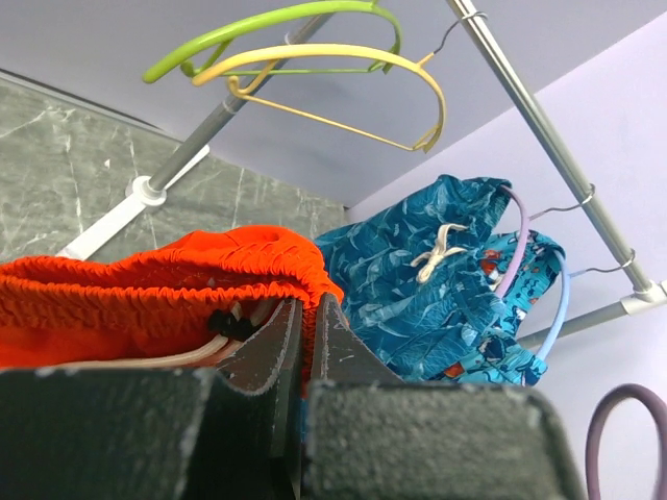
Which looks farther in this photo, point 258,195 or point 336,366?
point 258,195

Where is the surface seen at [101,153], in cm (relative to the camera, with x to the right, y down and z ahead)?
(-37.6, -16.2, 66.1)

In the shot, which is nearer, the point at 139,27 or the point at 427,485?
the point at 427,485

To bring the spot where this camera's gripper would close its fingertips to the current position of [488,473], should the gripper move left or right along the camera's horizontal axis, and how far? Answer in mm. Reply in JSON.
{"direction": "right", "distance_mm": 17}

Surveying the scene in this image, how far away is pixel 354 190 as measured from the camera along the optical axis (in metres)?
1.079

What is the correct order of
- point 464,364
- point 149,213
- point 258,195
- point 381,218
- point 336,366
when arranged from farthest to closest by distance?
point 258,195 > point 381,218 > point 149,213 > point 464,364 > point 336,366

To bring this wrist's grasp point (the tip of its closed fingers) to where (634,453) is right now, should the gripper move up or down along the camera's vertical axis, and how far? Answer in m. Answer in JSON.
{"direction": "down", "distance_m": 0.270}

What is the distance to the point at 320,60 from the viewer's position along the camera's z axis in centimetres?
70.3

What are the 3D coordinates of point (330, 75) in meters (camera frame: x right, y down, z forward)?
(-0.002, -0.319, 0.732)

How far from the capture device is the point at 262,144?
0.860 m

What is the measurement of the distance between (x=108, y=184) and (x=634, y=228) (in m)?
0.867

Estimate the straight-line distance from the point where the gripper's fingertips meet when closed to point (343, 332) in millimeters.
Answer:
48

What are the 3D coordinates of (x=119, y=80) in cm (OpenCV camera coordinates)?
(-35.3, -28.6, 67.0)

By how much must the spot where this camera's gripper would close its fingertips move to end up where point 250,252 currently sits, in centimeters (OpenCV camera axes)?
(-2.4, -1.8, 0.0)

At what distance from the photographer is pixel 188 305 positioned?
0.145 m

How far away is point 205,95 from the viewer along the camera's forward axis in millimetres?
726

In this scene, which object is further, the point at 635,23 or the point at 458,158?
the point at 458,158

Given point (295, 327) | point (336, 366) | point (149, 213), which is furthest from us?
point (149, 213)

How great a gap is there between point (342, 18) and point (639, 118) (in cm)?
53.8

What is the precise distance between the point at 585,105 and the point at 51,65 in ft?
3.028

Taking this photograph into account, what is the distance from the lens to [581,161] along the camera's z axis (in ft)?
2.483

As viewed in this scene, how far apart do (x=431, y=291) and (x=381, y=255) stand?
0.579 feet

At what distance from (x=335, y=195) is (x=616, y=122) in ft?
2.044

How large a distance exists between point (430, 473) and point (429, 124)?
0.943 meters

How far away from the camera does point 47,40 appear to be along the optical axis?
1.915 ft

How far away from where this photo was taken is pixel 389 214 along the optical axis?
73.6 cm

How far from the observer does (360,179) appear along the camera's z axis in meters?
1.040
